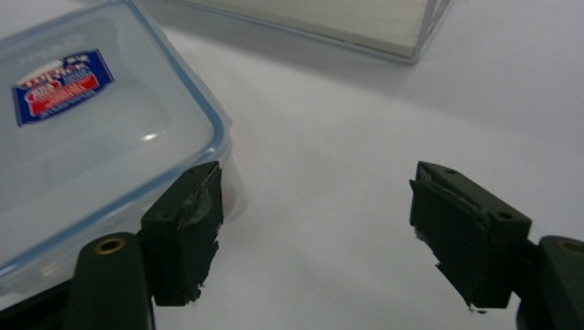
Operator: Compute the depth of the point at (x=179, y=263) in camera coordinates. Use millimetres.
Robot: 70
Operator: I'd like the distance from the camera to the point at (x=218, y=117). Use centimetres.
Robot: 14.9
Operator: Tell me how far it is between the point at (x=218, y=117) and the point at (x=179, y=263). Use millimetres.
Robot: 92
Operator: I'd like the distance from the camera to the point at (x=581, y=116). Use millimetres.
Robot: 208
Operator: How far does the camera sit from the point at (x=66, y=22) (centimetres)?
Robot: 21.2
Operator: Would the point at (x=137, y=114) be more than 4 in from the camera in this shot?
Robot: yep
